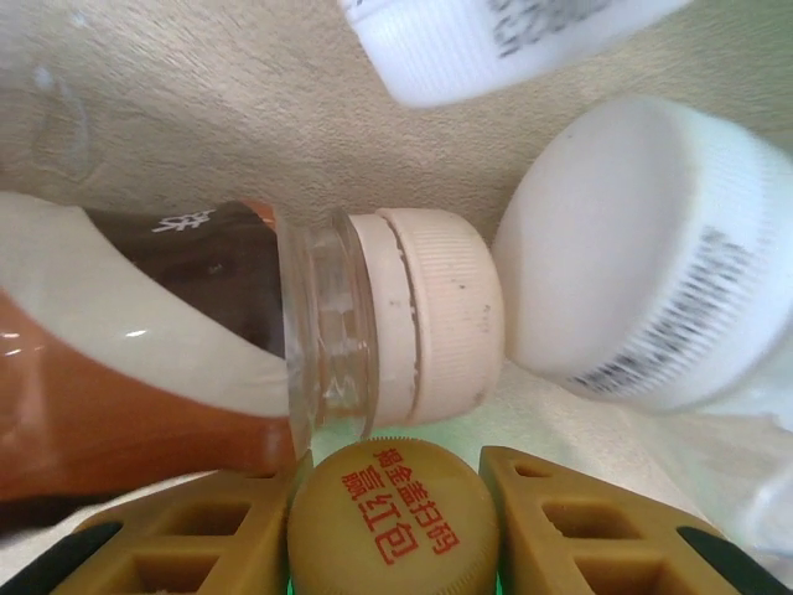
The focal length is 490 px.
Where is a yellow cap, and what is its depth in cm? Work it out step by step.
Location: (392, 517)
Endpoints: (290, 516), (496, 516)
Span in the image = 496 - 290 = 206 px
Actual span ≈ 2.9 cm
Depth = focal length · actual span / span in the image = 490 · 2.9 / 206 = 6.9 cm
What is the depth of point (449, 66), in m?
0.042
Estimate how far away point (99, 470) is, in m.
0.053
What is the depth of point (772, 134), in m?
0.086
